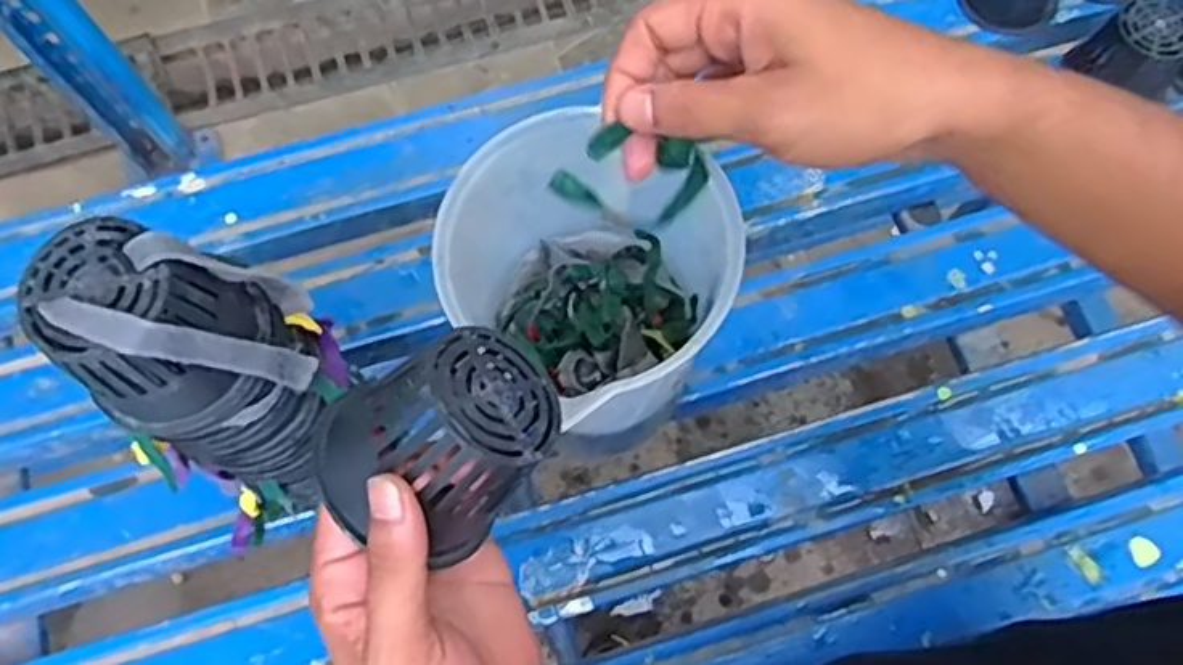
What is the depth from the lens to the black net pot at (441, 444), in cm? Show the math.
Edges: (514, 343), (356, 540)
True size across the view ≈ 9.5 cm
Size in the image = √((514 − 356)² + (540 − 343)²) = 253 px
Focal length ≈ 920 px
Distance = focal length × true size / size in the image = 920 × 9.5 / 253 = 34.5 cm
